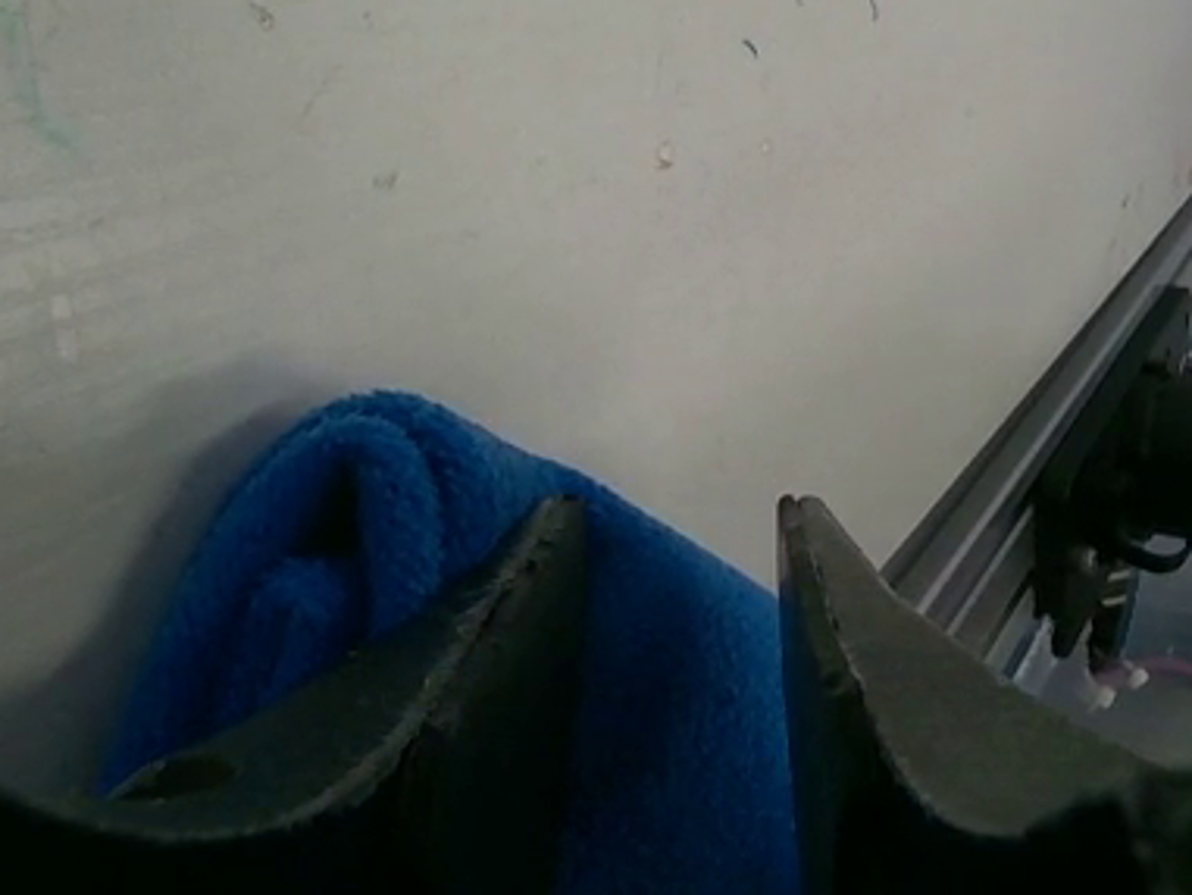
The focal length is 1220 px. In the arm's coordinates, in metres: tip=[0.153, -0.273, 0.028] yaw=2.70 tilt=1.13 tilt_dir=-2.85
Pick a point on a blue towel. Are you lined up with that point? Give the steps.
Blue towel: at (383, 496)
Spot straight below the gripper: (666, 515)
Offset right in the image ≈ -0.038 m
Offset up in the image ≈ 0.012 m
Image right, in the arm's axes = (cos(yaw), sin(yaw)) = (cos(2.70), sin(2.70)) = (-0.904, 0.427)
Image up, in the arm's axes = (-sin(yaw), cos(yaw)) = (-0.427, -0.904)
Move = offset right · image right + offset up · image up = -0.038 · (-0.904, 0.427) + 0.012 · (-0.427, -0.904) = (0.029, -0.027) m
Target = tip + move = (0.153, -0.273) + (0.029, -0.027) = (0.182, -0.300) m
Length of the move = √(0.029² + (-0.027)²) = 0.040 m
Lined up (within 0.02 m)? 0.040 ≥ 0.02, so no
